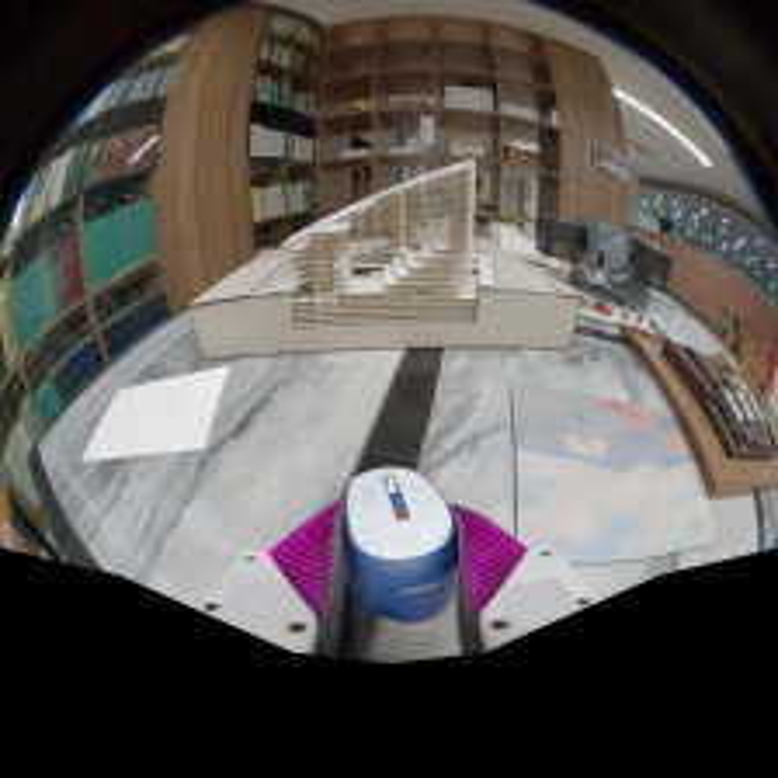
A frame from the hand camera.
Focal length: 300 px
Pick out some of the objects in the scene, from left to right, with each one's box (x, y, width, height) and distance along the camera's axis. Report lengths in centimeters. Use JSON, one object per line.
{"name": "white paper sheet", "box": [83, 368, 146, 94], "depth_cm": 27.9}
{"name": "white architectural model", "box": [281, 160, 198, 166], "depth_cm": 40.6}
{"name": "black computer monitor", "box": [535, 215, 52, 49], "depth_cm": 55.8}

